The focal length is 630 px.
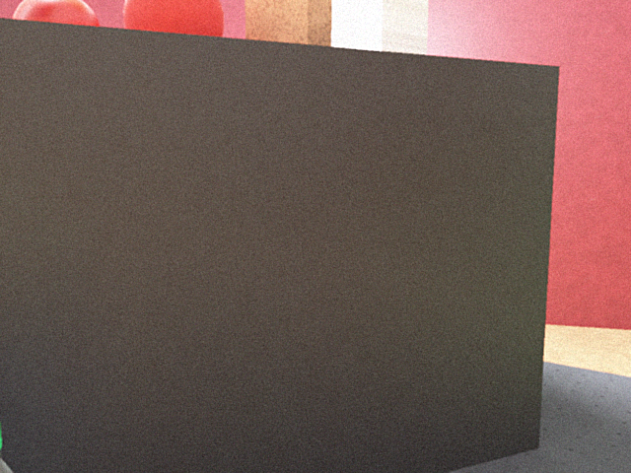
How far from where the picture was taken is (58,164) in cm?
33.6

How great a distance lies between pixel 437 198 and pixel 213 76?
0.585 ft

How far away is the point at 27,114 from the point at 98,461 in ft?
0.651

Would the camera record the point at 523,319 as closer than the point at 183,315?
No

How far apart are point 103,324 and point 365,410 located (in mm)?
191

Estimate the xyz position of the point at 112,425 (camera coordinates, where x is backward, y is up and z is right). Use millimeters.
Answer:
(-366, -109, -117)

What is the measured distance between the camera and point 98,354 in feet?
1.172

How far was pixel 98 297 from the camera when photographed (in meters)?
0.354

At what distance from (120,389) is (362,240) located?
0.583 ft

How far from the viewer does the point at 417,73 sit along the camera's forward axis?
1.399 ft

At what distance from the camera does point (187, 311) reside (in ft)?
1.237

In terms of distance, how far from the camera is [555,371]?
707mm

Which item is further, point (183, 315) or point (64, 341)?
point (183, 315)

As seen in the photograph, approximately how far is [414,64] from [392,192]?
0.087 m

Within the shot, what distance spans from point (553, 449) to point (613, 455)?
0.151 feet

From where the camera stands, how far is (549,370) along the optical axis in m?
0.711

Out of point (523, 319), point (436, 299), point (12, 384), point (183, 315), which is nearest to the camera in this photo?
point (12, 384)

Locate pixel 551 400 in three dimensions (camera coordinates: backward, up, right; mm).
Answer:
(-623, -162, 233)

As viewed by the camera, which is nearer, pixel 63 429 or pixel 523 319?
pixel 63 429

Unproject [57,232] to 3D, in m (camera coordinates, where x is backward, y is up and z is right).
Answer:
(-0.340, 0.002, -0.139)

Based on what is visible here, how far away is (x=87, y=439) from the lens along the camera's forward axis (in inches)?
14.19

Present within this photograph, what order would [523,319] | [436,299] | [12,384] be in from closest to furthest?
1. [12,384]
2. [436,299]
3. [523,319]

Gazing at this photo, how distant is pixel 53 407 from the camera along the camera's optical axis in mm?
350
